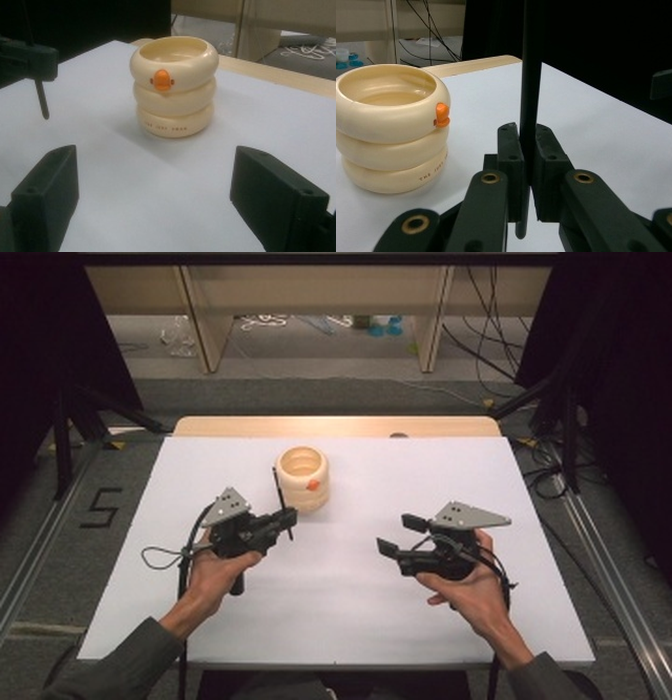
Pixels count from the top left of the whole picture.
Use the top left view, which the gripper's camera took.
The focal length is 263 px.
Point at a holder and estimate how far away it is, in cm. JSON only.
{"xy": [173, 87], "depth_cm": 27.7}
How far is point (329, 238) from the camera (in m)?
0.06
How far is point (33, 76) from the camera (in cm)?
20.7
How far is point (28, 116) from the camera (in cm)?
41.4
